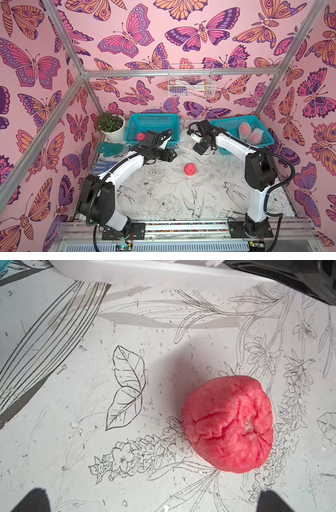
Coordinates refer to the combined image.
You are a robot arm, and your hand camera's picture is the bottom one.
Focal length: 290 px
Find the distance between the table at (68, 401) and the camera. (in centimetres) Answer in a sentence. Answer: The camera is separated from the table at (68, 401) by 22.7 centimetres.
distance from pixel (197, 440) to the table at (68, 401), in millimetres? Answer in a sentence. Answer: The table at (68, 401) lies at a distance from pixel (197, 440) of about 103 millimetres.
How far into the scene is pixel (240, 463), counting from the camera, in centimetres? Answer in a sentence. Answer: The camera sees pixel (240, 463) at a depth of 22.1 centimetres.
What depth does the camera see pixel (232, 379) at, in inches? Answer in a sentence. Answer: The depth of pixel (232, 379) is 9.1 inches.
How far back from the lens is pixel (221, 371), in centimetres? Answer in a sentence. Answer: In camera coordinates, pixel (221, 371) has a depth of 29.3 centimetres.
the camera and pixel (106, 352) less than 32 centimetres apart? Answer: Yep.
